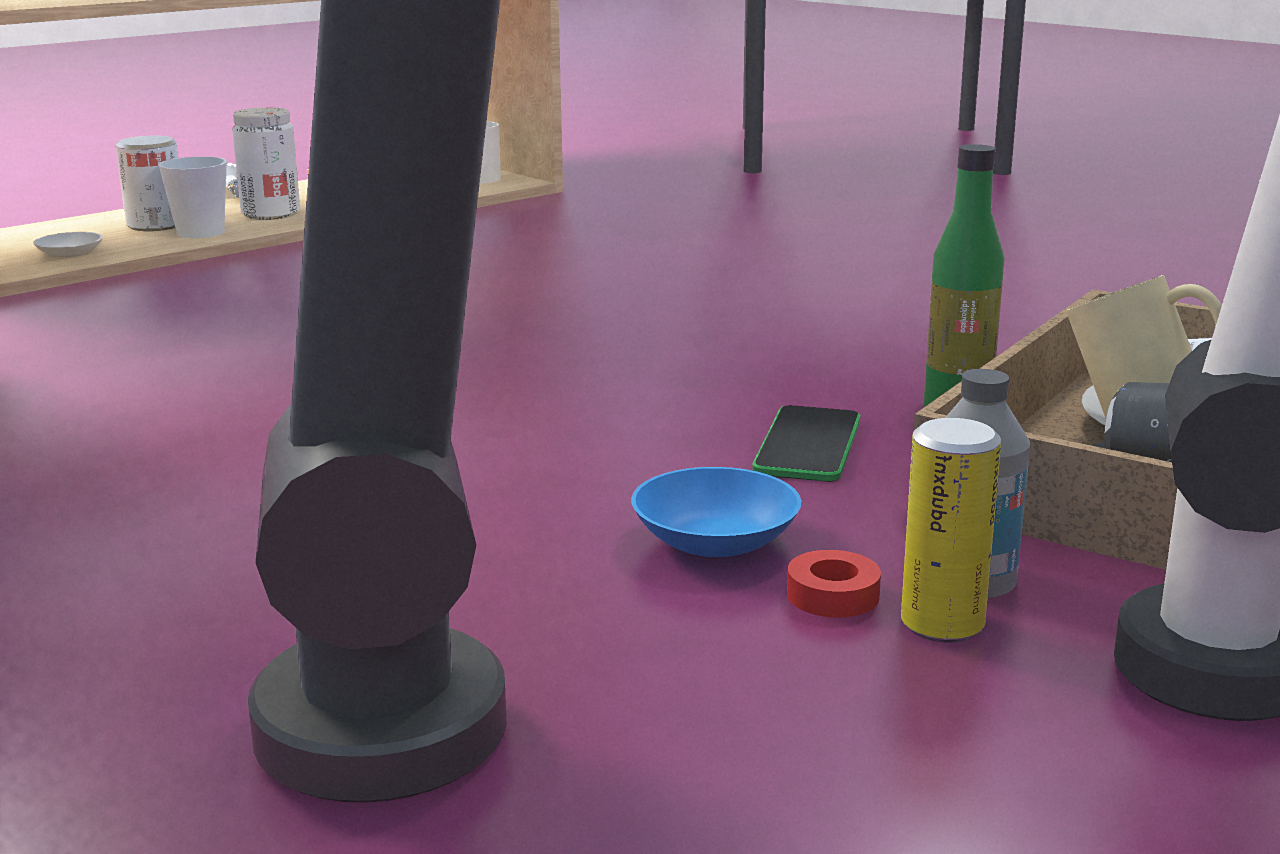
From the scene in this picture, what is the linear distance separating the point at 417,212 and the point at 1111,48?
3.336m

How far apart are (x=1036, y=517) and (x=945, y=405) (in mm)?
111

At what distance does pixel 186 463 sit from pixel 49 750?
0.418 m

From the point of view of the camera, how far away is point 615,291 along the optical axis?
66.39 inches

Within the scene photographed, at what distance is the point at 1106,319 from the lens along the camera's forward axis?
1.184 meters

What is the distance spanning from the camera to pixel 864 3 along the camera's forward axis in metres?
4.676

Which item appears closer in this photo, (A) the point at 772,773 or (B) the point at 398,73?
(B) the point at 398,73

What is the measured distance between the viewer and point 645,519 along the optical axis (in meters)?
1.037

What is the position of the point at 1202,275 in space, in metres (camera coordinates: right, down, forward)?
(0.654, -0.176, 1.735)

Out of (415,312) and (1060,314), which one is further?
(1060,314)

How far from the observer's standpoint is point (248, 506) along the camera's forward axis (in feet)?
3.738

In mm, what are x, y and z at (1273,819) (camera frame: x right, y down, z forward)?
(325, 201, 767)

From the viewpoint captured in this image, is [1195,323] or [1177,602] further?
[1195,323]

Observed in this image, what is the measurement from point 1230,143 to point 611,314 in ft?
4.605

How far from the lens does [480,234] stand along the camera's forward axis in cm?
193.9

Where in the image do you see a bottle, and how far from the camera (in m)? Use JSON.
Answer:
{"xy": [965, 279], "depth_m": 1.263}

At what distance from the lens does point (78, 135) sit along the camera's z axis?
2.630 m

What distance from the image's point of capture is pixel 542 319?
158.8 cm

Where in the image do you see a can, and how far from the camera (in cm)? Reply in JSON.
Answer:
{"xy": [950, 528], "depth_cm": 90.6}
